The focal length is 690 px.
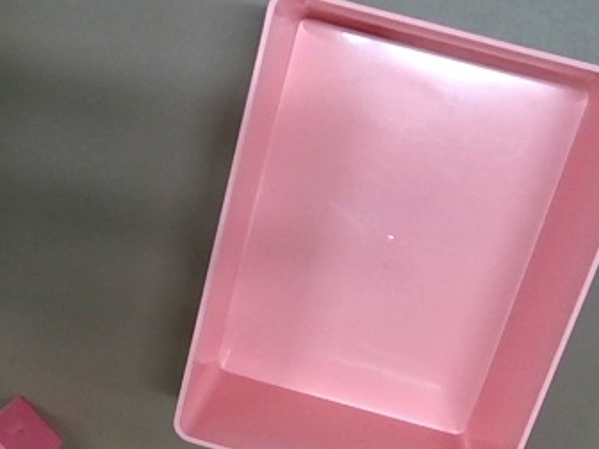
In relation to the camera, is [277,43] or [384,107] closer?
[277,43]

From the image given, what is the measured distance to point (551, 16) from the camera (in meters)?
0.50

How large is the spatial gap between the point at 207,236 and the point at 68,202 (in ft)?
0.39

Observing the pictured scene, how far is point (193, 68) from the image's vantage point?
530 millimetres

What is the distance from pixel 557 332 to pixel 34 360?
1.433 feet

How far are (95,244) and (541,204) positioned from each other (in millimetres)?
359

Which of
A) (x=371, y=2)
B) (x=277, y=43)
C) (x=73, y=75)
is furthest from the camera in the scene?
(x=73, y=75)

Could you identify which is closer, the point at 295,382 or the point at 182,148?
the point at 182,148

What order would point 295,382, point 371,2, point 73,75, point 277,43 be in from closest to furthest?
point 277,43 → point 371,2 → point 73,75 → point 295,382

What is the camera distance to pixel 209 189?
553mm

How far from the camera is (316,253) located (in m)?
0.56

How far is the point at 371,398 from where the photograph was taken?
58.6cm

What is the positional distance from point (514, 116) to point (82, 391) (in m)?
0.43

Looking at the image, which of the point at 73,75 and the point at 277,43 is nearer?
the point at 277,43

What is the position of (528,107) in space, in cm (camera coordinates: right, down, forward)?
(16.8, -8.6, 51.4)

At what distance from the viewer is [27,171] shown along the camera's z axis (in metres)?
0.56

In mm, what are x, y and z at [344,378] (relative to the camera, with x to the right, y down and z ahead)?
(38, 131, 584)

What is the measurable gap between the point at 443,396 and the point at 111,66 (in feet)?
1.25

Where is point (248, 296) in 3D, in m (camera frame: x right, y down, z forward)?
(-0.043, 0.060, 0.573)

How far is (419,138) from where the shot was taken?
527 millimetres

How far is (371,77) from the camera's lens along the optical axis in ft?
1.70

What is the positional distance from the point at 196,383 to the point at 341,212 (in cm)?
17.4

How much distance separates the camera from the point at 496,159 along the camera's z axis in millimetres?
526
